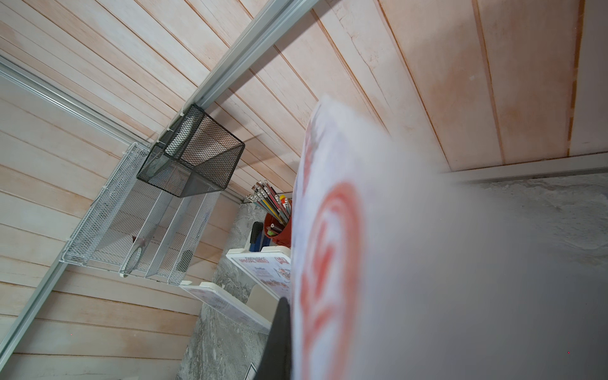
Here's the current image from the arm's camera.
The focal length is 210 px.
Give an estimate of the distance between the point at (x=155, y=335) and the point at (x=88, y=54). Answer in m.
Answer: roughly 0.789 m
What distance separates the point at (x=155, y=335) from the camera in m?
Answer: roughly 0.728 m
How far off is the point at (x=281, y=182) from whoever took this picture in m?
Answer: roughly 0.705 m
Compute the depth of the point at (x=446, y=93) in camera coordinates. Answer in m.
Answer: roughly 0.293 m
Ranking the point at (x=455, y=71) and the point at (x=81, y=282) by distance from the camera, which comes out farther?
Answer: the point at (x=81, y=282)
